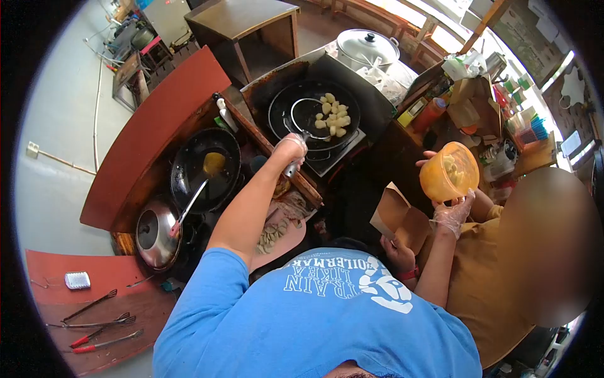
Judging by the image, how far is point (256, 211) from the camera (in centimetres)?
39.7

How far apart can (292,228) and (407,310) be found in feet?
1.934

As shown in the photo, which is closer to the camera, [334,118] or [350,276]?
[350,276]

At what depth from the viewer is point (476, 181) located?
396mm

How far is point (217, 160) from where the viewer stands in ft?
2.166

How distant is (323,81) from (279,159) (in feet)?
1.599

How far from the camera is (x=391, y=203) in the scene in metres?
0.451

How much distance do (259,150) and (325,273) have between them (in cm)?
57.0

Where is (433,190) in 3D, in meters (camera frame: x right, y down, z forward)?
(0.334, -0.013, 0.462)

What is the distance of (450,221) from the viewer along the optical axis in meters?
0.371

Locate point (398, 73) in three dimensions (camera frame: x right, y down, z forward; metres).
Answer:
(0.524, -0.738, 0.924)

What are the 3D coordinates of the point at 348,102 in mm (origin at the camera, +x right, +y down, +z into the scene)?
(145, -371, 705)

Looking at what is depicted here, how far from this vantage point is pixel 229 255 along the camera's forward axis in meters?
0.317

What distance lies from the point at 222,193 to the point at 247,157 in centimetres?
16.7

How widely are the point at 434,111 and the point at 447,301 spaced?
66.1 cm

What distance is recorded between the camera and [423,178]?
1.585 feet

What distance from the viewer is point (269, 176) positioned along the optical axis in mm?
425

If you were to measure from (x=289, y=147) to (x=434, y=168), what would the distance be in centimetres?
37.9

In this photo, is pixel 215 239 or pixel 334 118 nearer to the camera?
pixel 215 239

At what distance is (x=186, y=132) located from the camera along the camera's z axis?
60.2cm
